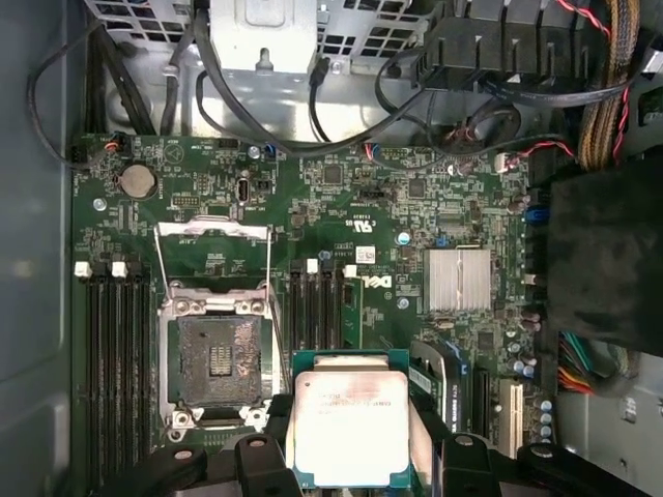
(1) Which is closer to the camera if you compare the surface at (257, 405) and the cpu at (351, 409)?
Solution: cpu at (351, 409)
(2) ok so the surface at (577, 201) and the surface at (636, 335), which one is further away from the camera in this shot
Solution: surface at (577, 201)
(3) Tell me the distance from the camera to the motherboard at (363, 207). (in millimeters)
Solution: 277
(4) Which of these is closer to the viewer: the surface at (367, 385) or the surface at (510, 188)?
Solution: surface at (367, 385)
